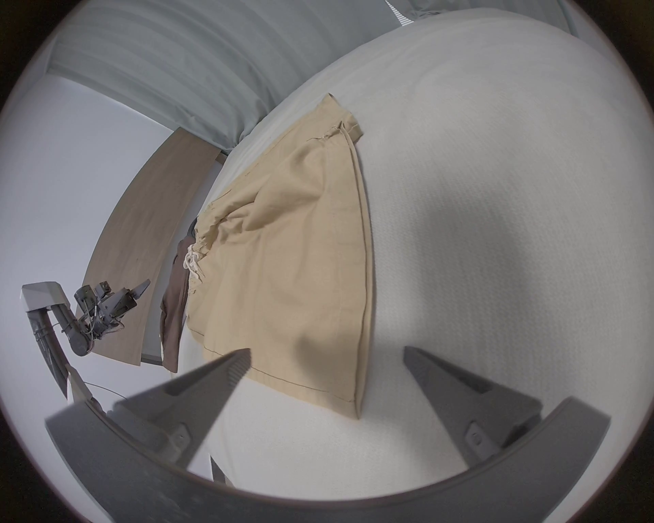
What's the distance to the point at column 289, row 106 from the camera position (cm)? Tell me briefly. About 54.4cm from the camera.
Depth to the point at column 301, row 212, please. Give it in cm. Tell me briefly. Looks like 17.6cm.
Depth reading at the point at column 395, row 351 (cm)? Tell me briefly. Somewhere near 8.5cm.
